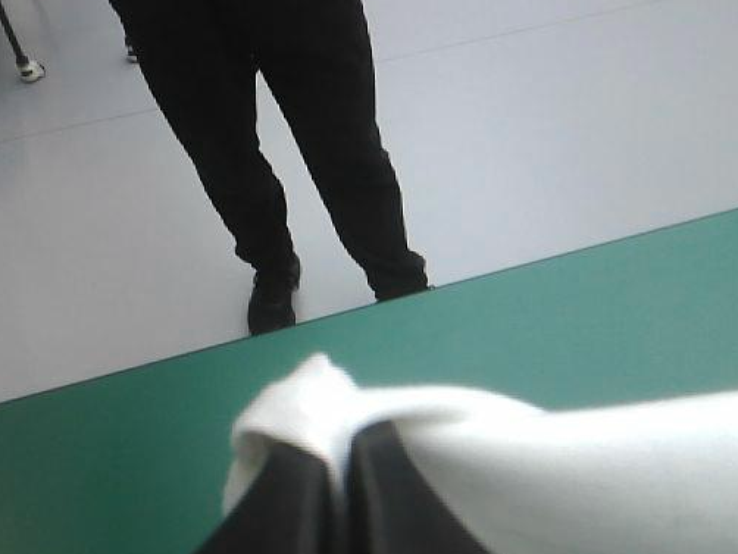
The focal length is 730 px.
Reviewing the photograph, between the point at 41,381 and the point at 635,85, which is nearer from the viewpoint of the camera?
the point at 41,381

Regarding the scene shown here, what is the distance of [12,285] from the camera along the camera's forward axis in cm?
184.0

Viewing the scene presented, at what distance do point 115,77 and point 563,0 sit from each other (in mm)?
1599

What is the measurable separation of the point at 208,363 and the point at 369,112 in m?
0.621

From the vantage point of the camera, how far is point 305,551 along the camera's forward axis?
7.7 centimetres

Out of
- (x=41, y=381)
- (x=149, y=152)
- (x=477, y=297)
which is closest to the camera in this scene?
(x=477, y=297)

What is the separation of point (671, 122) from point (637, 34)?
486 mm

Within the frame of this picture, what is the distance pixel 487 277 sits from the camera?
713 mm

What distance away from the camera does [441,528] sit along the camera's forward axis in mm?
82

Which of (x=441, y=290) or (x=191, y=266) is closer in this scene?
(x=441, y=290)

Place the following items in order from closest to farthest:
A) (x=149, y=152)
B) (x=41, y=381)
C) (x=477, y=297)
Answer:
(x=477, y=297) → (x=41, y=381) → (x=149, y=152)

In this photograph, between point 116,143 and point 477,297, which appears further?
point 116,143

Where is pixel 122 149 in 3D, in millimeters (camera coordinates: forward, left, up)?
(2213, 758, 395)

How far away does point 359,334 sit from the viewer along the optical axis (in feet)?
2.204

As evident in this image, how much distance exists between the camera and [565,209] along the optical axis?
74.48 inches

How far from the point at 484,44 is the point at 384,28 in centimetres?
35.2

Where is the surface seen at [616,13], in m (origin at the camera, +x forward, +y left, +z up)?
(2.547, -0.848, 0.906)

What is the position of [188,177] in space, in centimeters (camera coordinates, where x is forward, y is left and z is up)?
(211.5, 52.9, 29.5)

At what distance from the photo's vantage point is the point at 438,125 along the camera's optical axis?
2.151 m

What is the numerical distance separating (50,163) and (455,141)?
47.79 inches

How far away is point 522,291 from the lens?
0.699m

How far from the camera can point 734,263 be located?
0.713 meters

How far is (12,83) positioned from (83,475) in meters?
2.304
